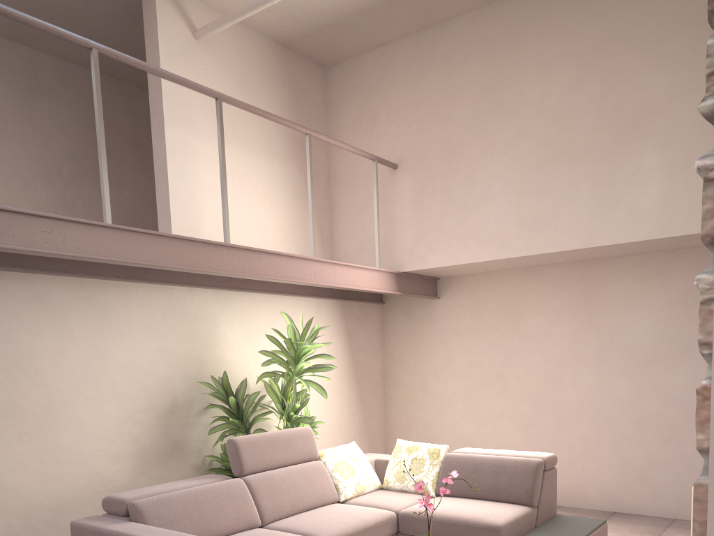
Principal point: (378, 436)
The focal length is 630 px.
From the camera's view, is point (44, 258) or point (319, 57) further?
point (319, 57)

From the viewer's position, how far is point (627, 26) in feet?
14.9

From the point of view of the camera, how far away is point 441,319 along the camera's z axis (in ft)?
21.3

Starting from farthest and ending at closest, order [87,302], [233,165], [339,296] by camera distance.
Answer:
[339,296] > [233,165] > [87,302]

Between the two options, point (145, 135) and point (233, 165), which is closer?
point (233, 165)

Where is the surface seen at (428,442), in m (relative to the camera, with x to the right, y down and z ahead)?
(0.54, 0.05, 6.77)

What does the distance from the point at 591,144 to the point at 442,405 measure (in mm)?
2783

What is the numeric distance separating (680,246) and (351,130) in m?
3.20

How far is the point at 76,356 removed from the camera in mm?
4185

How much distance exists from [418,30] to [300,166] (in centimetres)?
153

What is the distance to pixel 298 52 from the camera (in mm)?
5828

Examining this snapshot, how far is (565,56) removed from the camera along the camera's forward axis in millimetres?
4833

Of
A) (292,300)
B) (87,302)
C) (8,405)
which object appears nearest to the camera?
(8,405)

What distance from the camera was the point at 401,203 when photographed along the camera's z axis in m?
5.83

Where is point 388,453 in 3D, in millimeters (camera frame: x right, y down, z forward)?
(108, 182, 7102)

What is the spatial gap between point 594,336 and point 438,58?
276 cm

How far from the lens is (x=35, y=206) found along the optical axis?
5675mm

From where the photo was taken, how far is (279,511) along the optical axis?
13.8ft

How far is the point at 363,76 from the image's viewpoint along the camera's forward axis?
5.91 m

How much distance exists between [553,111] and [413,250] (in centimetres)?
160

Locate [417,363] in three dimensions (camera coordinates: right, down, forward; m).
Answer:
(0.41, -0.78, 6.74)

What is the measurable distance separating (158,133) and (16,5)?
1578 mm

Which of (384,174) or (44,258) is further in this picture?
(384,174)
